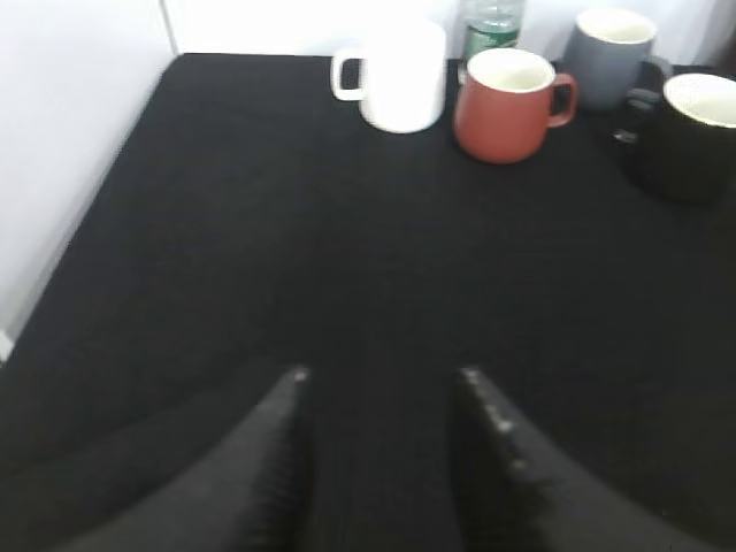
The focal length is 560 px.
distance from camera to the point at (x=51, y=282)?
42.8 centimeters
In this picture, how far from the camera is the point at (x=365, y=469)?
33.7 centimeters
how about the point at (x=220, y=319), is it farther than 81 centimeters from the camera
No
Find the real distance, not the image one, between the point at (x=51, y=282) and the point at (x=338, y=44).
43.9 centimeters
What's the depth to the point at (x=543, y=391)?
37.4 centimeters
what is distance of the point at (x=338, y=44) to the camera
69.9 centimeters
